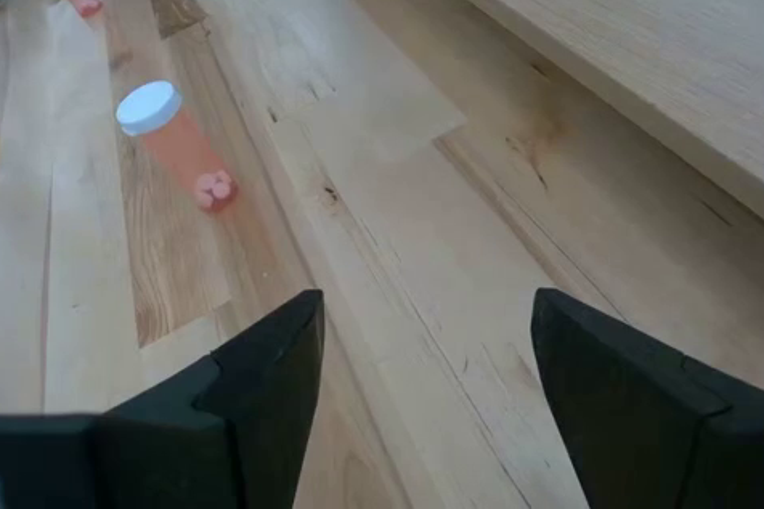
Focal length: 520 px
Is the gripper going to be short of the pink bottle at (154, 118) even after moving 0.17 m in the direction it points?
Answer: No.
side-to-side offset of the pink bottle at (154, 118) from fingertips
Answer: Left 0.11 m.
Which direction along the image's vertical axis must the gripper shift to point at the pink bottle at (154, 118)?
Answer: Up.
